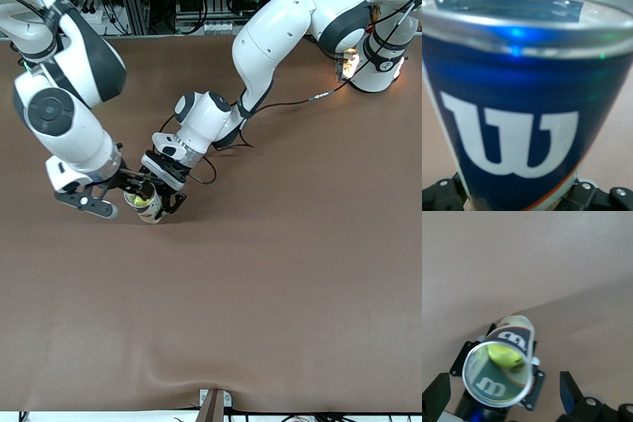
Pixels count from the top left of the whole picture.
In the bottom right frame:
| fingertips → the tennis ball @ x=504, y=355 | 9.3 cm |
